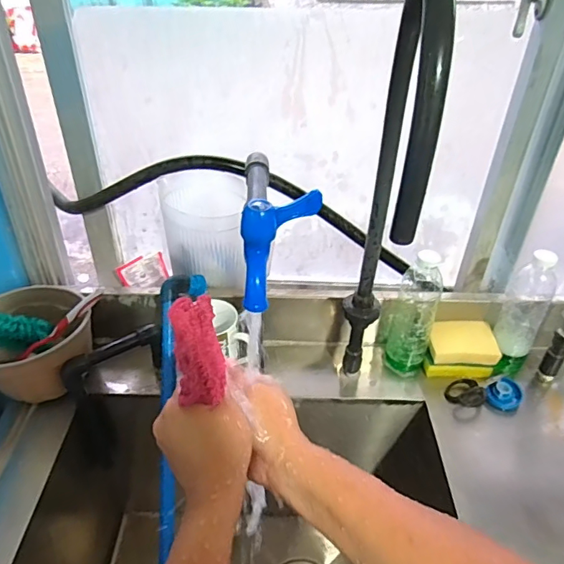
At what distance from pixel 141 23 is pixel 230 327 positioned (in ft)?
1.440

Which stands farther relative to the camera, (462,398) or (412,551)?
(462,398)

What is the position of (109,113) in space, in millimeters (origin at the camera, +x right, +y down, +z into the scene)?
(-264, -257, 738)

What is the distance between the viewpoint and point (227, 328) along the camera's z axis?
2.333ft

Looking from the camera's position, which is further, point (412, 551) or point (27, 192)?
point (27, 192)

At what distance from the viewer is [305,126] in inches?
29.22

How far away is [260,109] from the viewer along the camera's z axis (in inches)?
28.72

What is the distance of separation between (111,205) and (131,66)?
0.774 feet

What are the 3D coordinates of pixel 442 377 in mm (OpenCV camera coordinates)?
(253, 152, 768)

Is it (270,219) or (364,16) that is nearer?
(270,219)

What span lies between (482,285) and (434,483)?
36.9 centimetres

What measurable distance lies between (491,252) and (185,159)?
524 millimetres

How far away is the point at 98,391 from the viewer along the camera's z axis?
0.743 meters

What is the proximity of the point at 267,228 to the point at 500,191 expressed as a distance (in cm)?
51.7

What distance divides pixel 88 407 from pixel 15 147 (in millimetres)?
407

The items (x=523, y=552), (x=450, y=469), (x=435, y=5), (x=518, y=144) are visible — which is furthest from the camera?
(x=518, y=144)

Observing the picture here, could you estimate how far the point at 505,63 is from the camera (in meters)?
0.681

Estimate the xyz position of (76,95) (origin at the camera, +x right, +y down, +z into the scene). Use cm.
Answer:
(-30.7, -27.9, 72.1)

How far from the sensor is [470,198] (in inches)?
31.77

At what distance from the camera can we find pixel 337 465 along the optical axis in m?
0.381

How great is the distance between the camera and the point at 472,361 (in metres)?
0.748

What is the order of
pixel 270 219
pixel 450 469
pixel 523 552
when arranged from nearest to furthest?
pixel 270 219 < pixel 523 552 < pixel 450 469

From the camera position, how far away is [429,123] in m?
0.336
